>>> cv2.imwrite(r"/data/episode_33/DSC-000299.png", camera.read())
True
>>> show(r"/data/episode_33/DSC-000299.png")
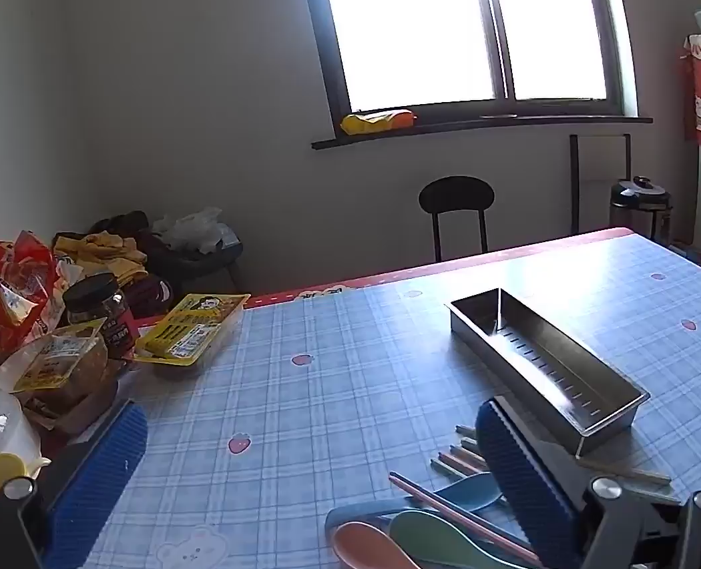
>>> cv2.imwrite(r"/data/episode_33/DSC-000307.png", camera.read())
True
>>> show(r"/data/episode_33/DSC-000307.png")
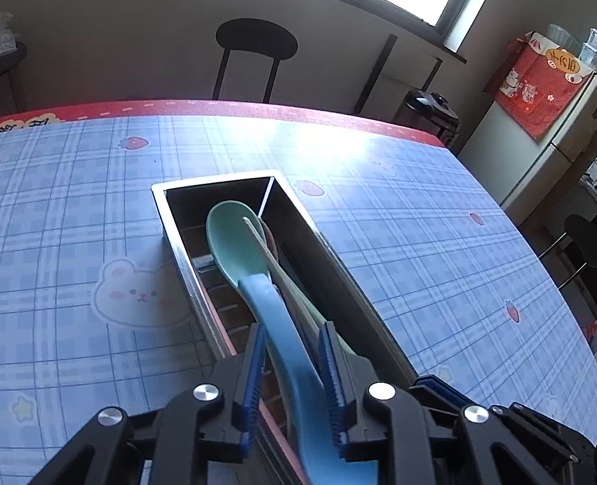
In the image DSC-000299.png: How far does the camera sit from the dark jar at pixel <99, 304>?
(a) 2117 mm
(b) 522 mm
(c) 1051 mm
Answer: (b) 522 mm
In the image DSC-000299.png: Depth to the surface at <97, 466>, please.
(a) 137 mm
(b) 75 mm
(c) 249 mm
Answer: (b) 75 mm
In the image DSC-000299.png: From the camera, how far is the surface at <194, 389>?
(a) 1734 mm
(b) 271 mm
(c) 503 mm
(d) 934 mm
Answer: (c) 503 mm
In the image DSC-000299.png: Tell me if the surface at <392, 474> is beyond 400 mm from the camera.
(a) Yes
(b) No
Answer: (b) No
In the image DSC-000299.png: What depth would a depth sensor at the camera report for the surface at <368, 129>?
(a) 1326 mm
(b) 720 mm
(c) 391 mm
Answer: (a) 1326 mm
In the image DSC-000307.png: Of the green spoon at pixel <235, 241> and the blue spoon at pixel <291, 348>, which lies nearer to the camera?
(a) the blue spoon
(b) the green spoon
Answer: (a) the blue spoon
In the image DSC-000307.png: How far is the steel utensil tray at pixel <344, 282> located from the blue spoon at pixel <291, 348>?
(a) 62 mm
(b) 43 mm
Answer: (a) 62 mm
